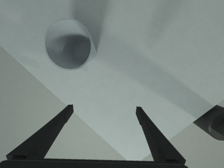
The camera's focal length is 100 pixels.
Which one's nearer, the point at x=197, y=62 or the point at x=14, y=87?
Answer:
The point at x=197, y=62.
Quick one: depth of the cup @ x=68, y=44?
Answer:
Approximately 22.5 centimetres.
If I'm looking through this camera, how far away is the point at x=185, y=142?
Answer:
Approximately 105.8 centimetres.
